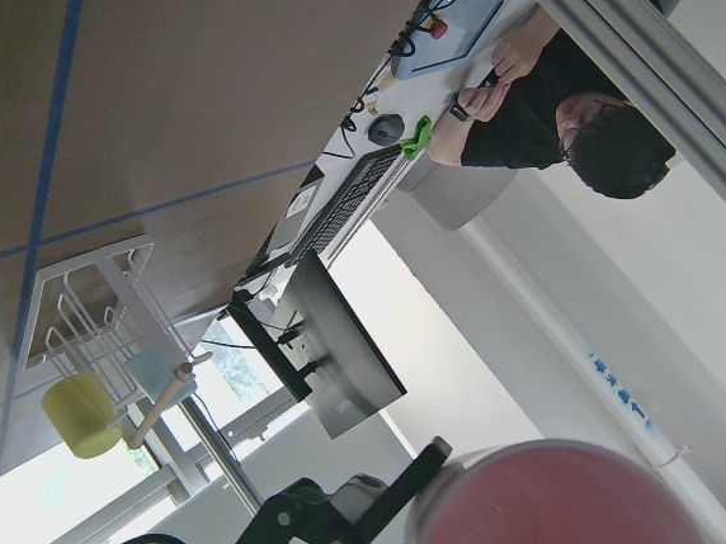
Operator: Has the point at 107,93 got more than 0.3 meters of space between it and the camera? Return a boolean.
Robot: True
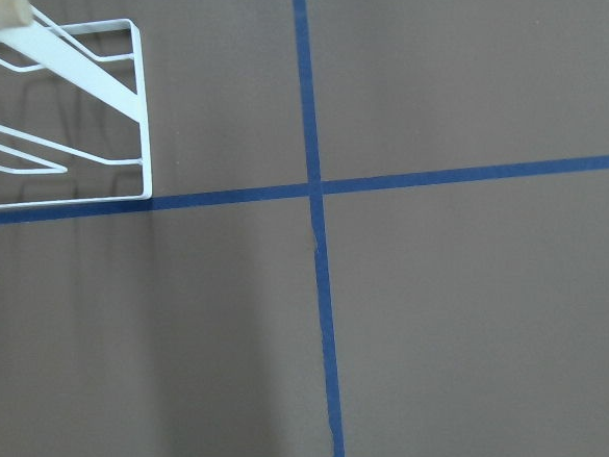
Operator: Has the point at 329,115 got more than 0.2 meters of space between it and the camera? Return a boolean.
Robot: True
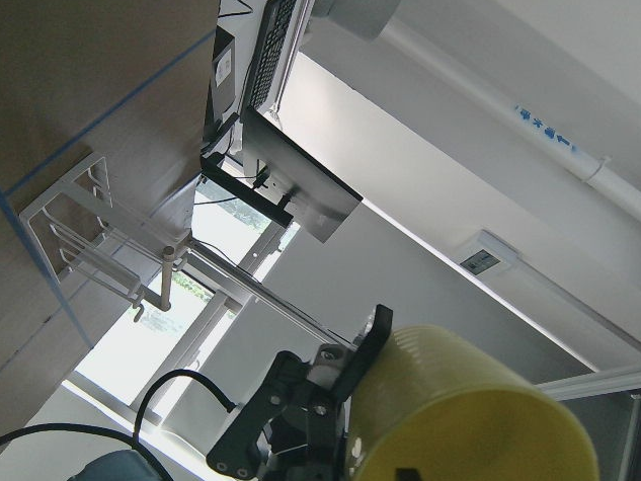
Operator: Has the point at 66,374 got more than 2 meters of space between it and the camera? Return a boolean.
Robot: False
